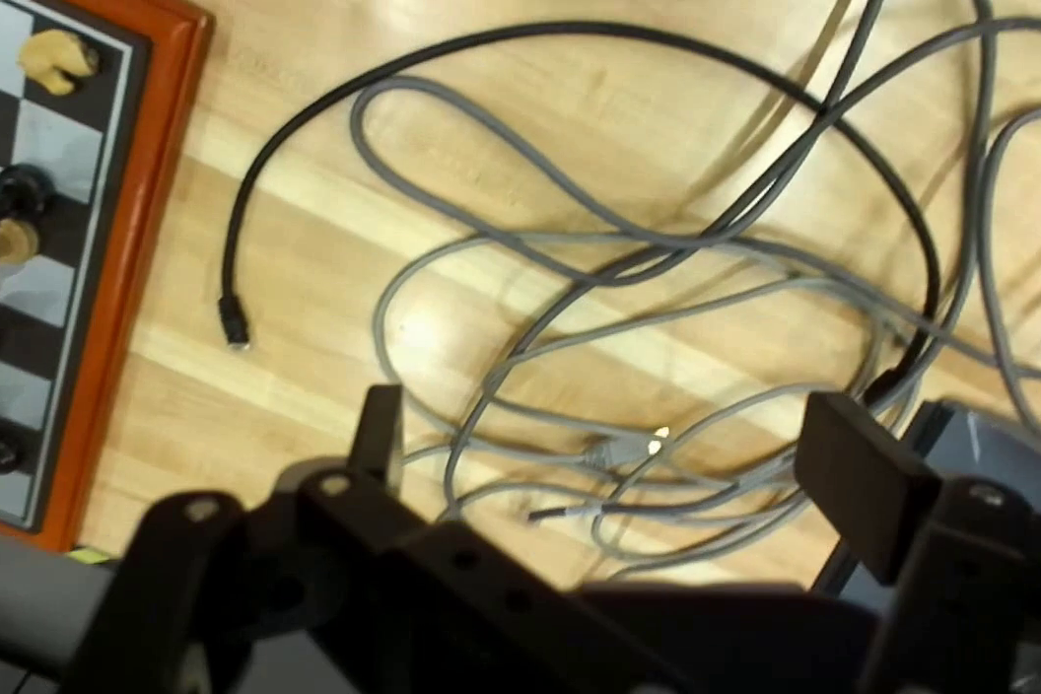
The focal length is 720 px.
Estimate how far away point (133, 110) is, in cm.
33.9
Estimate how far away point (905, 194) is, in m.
0.357
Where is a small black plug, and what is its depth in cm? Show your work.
Location: (232, 321)
Opposite edges: (227, 294), (241, 348)
Size in pixels = √((241 − 227)² + (348 − 294)²) = 56 px
Actual size ≈ 3.2 cm
Depth = focal length × actual size ÷ size in pixels = 720 × 3.2 ÷ 56 = 41.1 cm
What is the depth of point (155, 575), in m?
0.091
